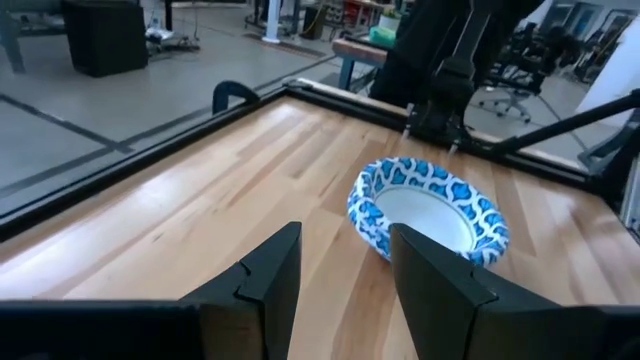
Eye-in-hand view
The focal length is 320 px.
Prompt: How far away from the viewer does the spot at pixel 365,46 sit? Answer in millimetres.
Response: 1802 millimetres

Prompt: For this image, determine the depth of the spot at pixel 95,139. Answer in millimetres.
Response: 2066 millimetres

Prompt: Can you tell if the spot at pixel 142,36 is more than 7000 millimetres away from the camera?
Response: no

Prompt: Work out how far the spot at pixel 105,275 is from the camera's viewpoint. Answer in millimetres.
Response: 296 millimetres

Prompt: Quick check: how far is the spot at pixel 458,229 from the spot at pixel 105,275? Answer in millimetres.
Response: 399 millimetres

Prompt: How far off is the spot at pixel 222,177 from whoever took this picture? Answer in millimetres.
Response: 461 millimetres

